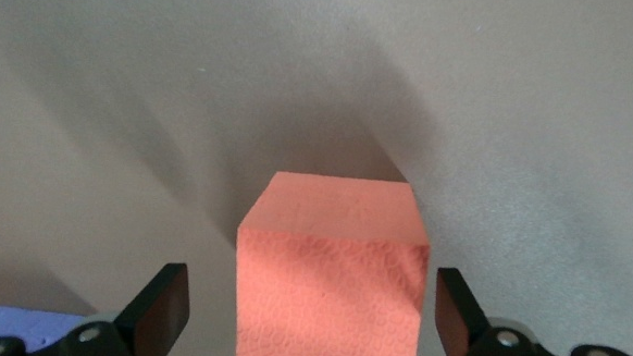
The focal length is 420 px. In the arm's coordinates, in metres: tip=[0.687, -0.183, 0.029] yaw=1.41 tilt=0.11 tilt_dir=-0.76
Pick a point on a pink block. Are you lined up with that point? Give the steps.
Pink block: pixel (334, 249)
Where the gripper would land: (313, 289)
Error right in the picture ≈ 0.011 m
Error up in the picture ≈ 0.032 m
Picture right, in the arm's axes = (cos(yaw), sin(yaw)) = (cos(1.41), sin(1.41)) = (0.160, 0.987)
Picture up, in the arm's axes = (-sin(yaw), cos(yaw)) = (-0.987, 0.160)
Move = error right * picture right + error up * picture up = 0.011 * (0.160, 0.987) + 0.032 * (-0.987, 0.160) = (-0.030, 0.016) m
Target = tip + move = (0.687, -0.183) + (-0.030, 0.016) = (0.657, -0.167) m
Distance to move = sqrt((-0.030)^2 + 0.016^2) = 0.034 m
Lined up (within 0.02 m)? 0.034 >= 0.02, so no
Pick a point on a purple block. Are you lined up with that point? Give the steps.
Purple block: pixel (37, 327)
Where the gripper would land: (313, 289)
Error right in the picture ≈ -0.142 m
Error up in the picture ≈ -0.038 m
Picture right, in the arm's axes = (cos(yaw), sin(yaw)) = (cos(1.41), sin(1.41)) = (0.160, 0.987)
Picture up, in the arm's axes = (-sin(yaw), cos(yaw)) = (-0.987, 0.160)
Move = error right * picture right + error up * picture up = -0.142 * (0.160, 0.987) + (-0.038) * (-0.987, 0.160) = (0.015, -0.146) m
Target = tip + move = (0.687, -0.183) + (0.015, -0.146) = (0.702, -0.329) m
Distance to move = sqrt(0.015^2 + (-0.146)^2) = 0.147 m
Lined up (within 0.02 m)? 0.147 >= 0.02, so no
